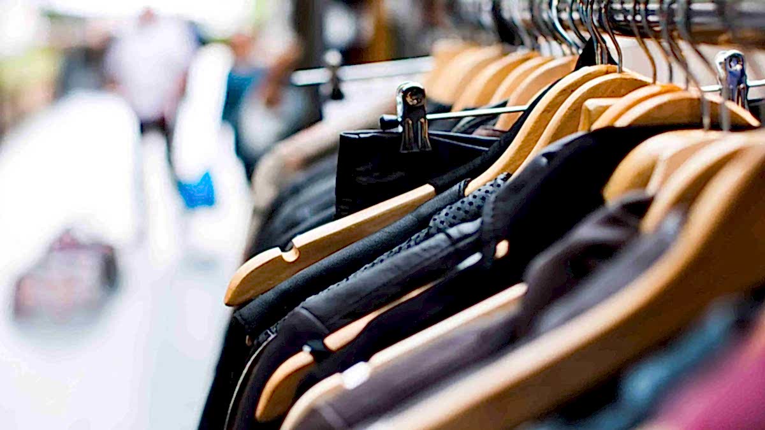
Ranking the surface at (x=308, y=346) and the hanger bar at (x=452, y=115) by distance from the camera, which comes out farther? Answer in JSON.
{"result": "hanger bar at (x=452, y=115)"}
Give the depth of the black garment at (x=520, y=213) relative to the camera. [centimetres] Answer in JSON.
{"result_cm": 66.6}
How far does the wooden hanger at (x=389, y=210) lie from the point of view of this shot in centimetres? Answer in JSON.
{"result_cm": 78.6}
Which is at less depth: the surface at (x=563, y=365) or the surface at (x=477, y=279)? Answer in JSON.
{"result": "surface at (x=563, y=365)"}
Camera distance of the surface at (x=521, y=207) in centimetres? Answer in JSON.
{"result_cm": 66.6}
